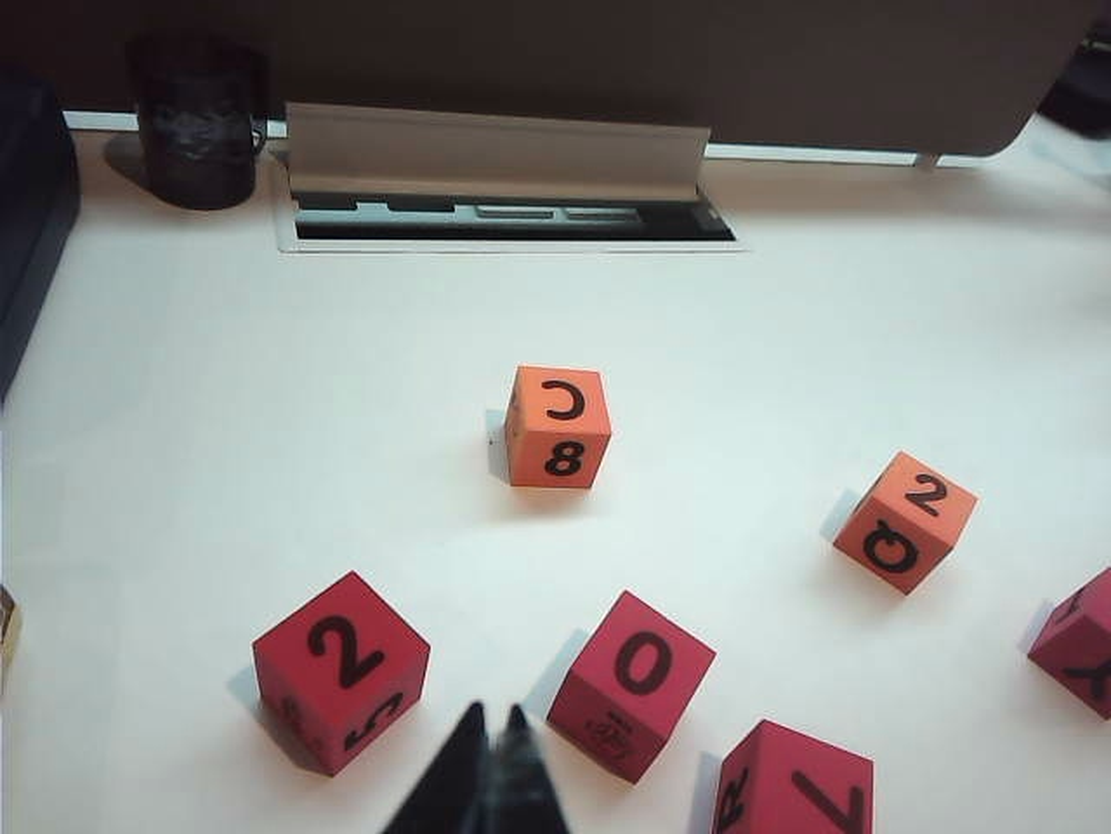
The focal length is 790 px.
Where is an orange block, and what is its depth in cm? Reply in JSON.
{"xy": [558, 421], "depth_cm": 43.8}
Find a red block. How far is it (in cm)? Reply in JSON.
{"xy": [341, 664], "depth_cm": 31.9}
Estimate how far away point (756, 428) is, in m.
0.545
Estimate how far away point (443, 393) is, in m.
0.505
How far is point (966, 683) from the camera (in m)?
0.438
